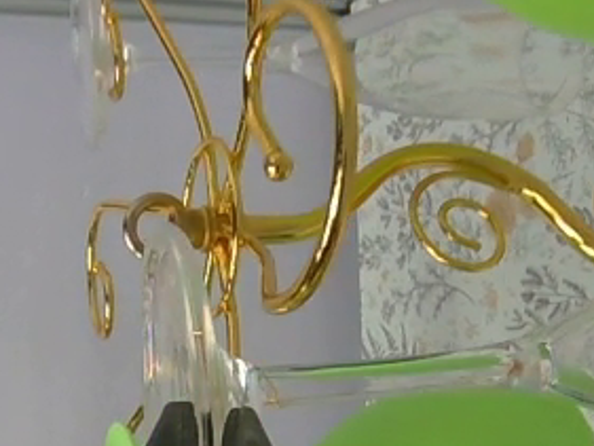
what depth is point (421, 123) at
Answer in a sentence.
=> The distance between the lens and point (421, 123) is 76.6 cm.
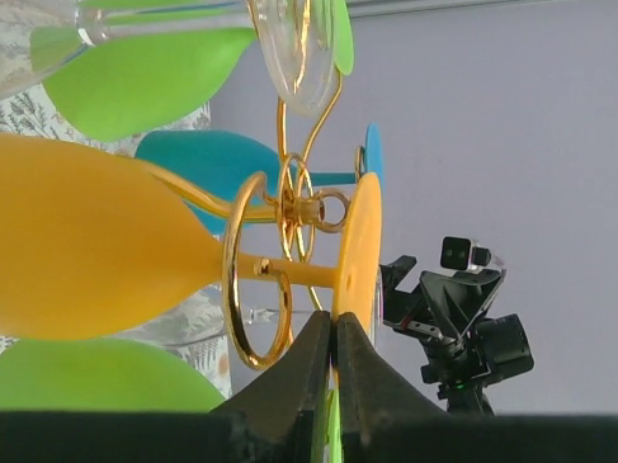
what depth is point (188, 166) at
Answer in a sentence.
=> The distance between the lens and point (188, 166) is 36.1 cm.
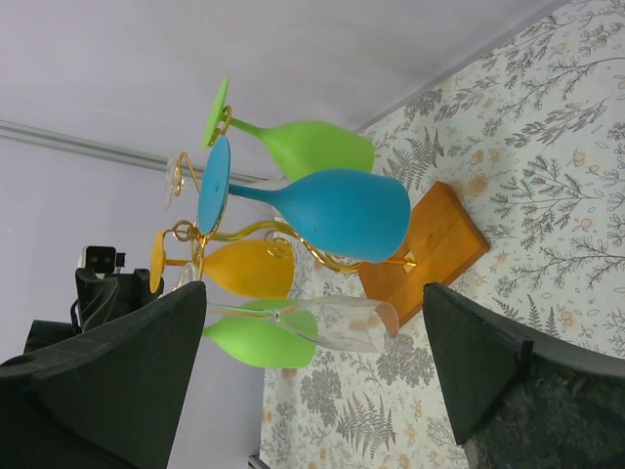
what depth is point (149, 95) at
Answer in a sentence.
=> The distance between the lens and point (149, 95) is 68.0 cm.
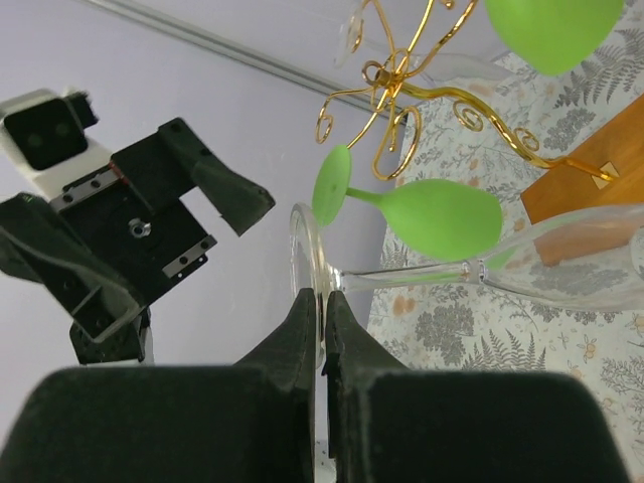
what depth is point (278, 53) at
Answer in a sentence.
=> The distance between the lens and point (278, 53) is 88.0 cm.
